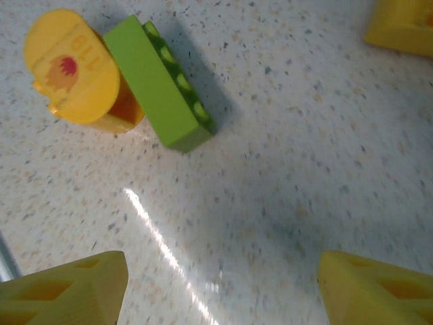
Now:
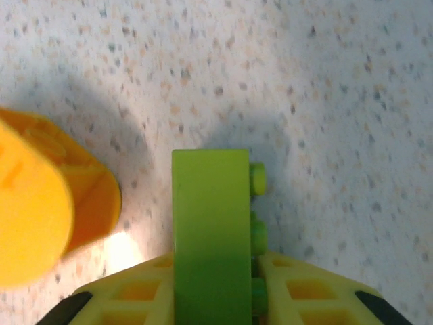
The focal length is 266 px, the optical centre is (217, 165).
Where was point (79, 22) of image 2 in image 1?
out of view
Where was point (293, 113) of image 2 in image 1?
out of view
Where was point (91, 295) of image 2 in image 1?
on the gripper
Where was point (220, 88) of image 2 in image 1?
out of view
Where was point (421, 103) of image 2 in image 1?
out of view
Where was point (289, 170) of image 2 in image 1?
[246, 21]
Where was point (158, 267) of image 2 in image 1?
on the gripper
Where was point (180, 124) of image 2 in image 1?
[173, 11]
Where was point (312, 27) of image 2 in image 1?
out of view
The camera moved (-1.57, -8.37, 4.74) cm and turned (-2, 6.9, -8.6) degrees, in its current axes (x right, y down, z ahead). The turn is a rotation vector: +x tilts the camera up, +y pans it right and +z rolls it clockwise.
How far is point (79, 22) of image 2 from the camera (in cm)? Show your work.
Match in image 1: out of view, so can't triangulate
Estimated depth ≈ 10.2 cm
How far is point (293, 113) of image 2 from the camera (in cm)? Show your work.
Match in image 1: out of view, so can't triangulate
Estimated depth ≈ 9.7 cm
